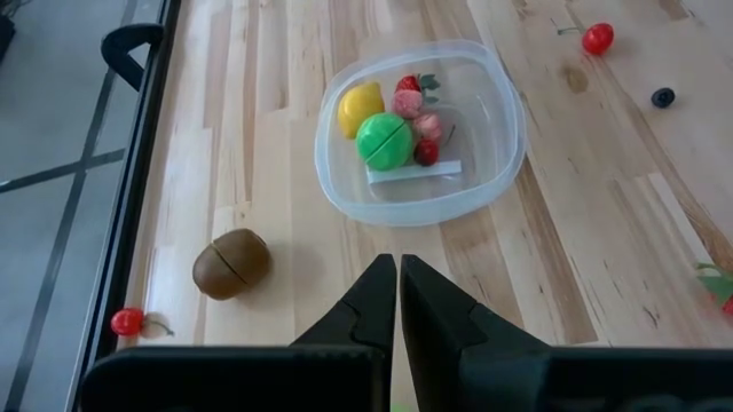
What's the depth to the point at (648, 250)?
~26.0 cm
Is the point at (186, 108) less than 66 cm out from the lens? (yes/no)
Yes
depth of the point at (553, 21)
~36.2 cm
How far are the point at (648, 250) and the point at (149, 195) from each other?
~47.1 cm
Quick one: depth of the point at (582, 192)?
~29.3 cm
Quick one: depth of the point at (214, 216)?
~37.4 cm
